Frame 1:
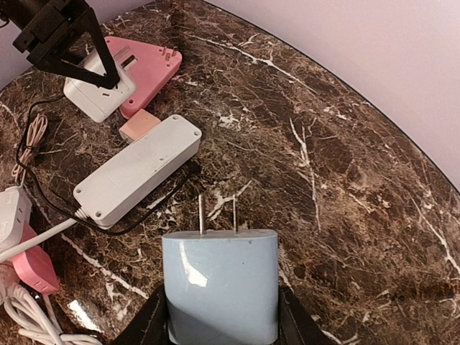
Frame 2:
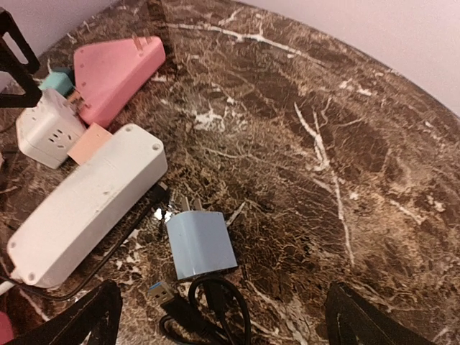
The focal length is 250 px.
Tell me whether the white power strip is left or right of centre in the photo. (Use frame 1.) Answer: left
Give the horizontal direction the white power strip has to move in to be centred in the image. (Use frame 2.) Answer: right
